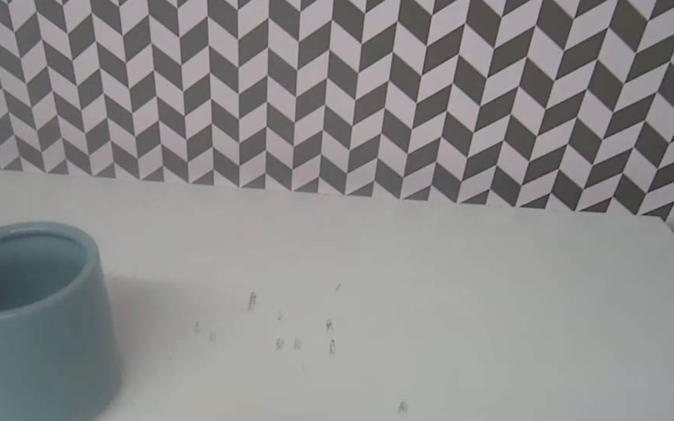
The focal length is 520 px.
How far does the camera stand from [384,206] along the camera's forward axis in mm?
469

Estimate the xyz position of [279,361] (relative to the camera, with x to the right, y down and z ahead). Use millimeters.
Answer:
(-32, 80, 286)

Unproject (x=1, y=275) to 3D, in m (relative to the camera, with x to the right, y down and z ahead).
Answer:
(-0.165, 0.028, 0.225)

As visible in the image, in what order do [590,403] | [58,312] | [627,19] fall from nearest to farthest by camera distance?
[58,312] → [590,403] → [627,19]

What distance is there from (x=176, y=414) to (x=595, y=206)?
0.414m

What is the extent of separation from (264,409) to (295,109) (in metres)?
0.285

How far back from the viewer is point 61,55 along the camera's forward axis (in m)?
0.435

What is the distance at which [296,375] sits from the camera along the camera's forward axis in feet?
0.909

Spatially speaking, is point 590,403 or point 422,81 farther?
point 422,81

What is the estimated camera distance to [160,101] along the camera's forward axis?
1.511ft

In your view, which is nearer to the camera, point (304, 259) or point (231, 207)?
point (304, 259)

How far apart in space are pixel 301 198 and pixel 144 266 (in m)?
0.165

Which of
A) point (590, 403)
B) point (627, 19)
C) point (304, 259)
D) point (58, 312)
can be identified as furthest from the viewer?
point (627, 19)

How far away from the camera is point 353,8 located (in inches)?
17.74

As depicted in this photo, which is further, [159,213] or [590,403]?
[159,213]

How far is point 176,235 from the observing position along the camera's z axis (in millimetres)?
394

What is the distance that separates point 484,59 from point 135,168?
30.6 centimetres

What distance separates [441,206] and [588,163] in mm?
123

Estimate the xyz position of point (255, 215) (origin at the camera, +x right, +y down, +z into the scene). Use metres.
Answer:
(-0.070, 0.005, 0.434)

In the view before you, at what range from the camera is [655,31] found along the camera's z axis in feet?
1.557

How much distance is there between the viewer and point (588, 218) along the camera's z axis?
0.491 m

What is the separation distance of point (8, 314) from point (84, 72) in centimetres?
32.3

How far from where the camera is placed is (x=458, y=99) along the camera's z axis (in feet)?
1.587
